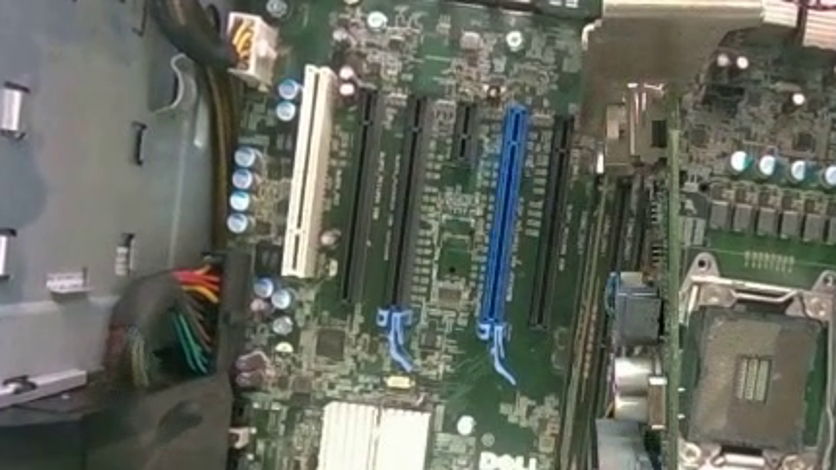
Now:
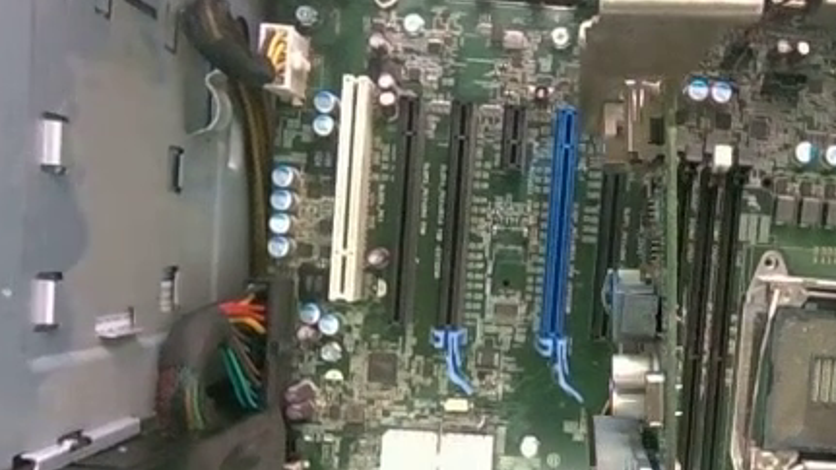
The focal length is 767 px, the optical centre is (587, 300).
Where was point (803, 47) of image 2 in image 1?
[742, 62]
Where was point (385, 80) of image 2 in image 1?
[346, 72]
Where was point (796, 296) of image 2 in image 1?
[725, 297]
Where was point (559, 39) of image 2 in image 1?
[513, 42]
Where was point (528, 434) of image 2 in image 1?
[465, 413]
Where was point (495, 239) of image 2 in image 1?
[443, 228]
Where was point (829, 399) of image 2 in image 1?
[753, 396]
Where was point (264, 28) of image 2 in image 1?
[233, 16]
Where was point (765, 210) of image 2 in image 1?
[700, 214]
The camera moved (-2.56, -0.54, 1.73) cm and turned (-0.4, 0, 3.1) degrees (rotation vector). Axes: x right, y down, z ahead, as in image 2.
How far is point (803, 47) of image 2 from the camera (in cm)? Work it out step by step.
In image 1: (742, 62)
Lens distortion: small
Without the rotation = (742, 62) rotated by (0.4, 0, -3.1) degrees = (729, 48)
Disparity in x = 729 - 803 = -74 px
Pixels from centre = 729 - 587 = 142 px
Depth = (focal length * move right - pixels from centre * move ahead) / disparity = (767 * (-2.56) - 142 * 1.73) / (-74) = (-1963.52 - 245.66) / (-74) = -2209.18 / (-74) = 29.9 cm
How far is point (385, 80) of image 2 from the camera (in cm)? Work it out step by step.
In image 1: (346, 72)
Lens distortion: small
Without the rotation = (346, 72) rotated by (0.4, 0, -3.1) degrees = (333, 80)
Disparity in x = 333 - 385 = -52 px
Pixels from centre = 333 - 587 = -254 px
Depth = (focal length * move right - pixels from centre * move ahead) / disparity = (767 * (-2.56) - (-254) * 1.73) / (-52) = (-1963.52 - (-439.42)) / (-52) = -1524.1 / (-52) = 29.3 cm
